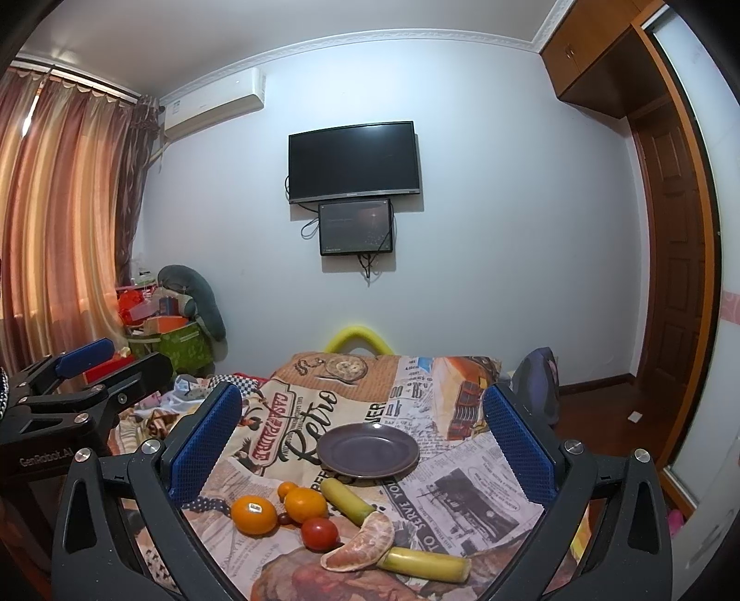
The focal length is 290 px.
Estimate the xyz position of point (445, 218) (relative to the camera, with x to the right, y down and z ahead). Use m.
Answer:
(0.454, -0.474, 1.459)

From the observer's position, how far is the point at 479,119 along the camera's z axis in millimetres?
1320

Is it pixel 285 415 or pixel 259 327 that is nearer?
pixel 285 415

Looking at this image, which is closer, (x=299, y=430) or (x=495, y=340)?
(x=299, y=430)

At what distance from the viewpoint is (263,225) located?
5.233 feet

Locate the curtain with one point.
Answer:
(60, 231)

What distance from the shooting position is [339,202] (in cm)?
144.8

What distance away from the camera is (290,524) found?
12.53 inches

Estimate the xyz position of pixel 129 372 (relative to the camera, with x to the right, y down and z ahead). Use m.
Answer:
(-0.108, 0.031, 0.098)

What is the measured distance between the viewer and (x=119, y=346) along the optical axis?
4.216ft

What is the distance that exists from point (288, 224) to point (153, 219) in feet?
3.886

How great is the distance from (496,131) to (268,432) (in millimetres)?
1810

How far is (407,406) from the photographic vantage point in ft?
2.175

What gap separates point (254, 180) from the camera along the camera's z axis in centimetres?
155.5

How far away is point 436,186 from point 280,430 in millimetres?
1397

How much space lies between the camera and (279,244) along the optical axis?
1603 millimetres

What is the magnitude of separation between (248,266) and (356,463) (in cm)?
146.8

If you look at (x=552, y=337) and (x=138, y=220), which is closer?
(x=552, y=337)
